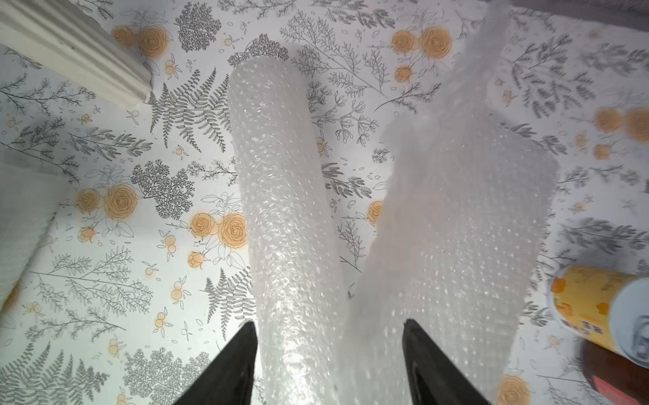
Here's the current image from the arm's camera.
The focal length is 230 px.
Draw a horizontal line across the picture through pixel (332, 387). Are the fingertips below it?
no
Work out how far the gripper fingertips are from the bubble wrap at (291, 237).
roughly 10.6 cm
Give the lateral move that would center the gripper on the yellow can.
25.7 cm right
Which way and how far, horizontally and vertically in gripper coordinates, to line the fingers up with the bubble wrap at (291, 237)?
3.2 cm left / 2.2 cm down
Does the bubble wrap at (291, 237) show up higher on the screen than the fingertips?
yes
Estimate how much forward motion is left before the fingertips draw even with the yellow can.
roughly 10.8 cm
